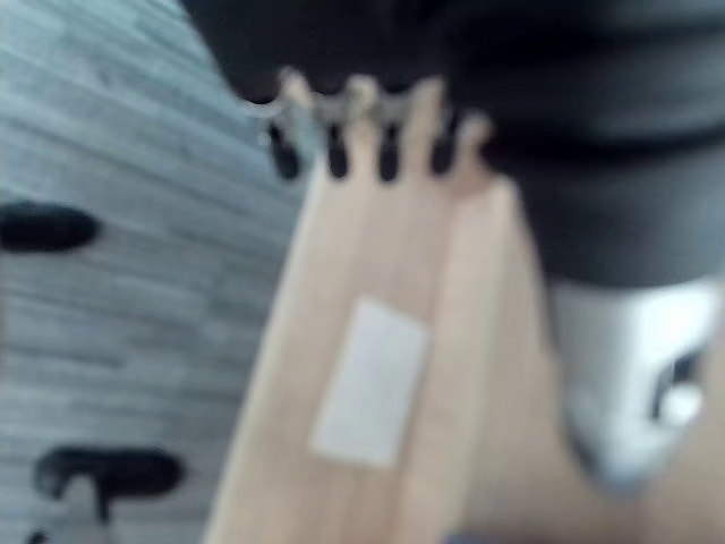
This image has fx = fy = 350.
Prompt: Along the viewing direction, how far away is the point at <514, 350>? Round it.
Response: about 51 cm

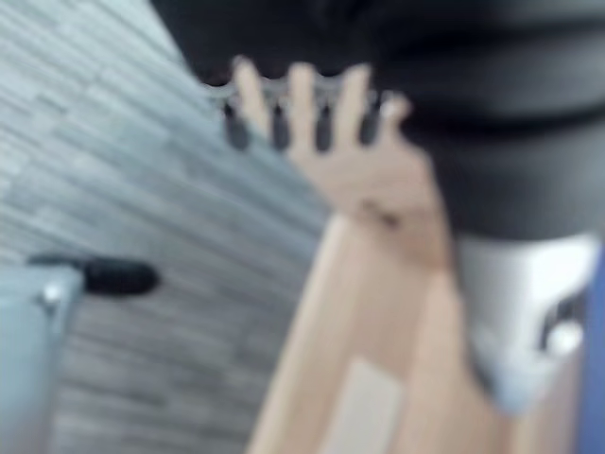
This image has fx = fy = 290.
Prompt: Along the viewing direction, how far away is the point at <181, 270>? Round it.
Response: about 52 cm

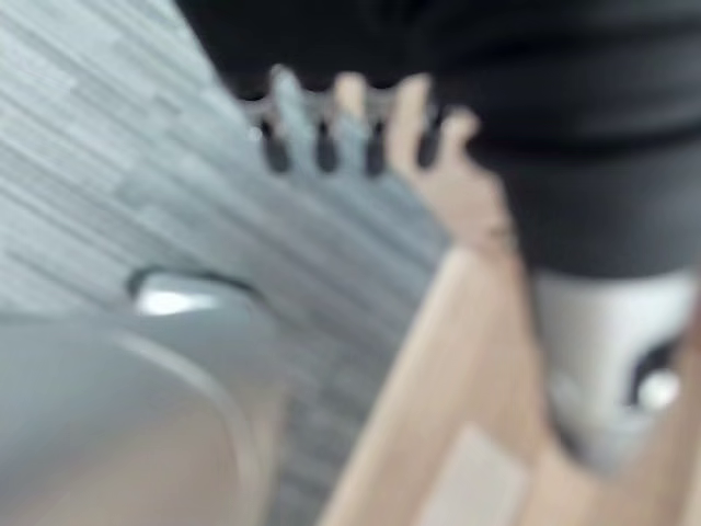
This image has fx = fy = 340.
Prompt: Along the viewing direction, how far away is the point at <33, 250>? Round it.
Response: about 43 cm

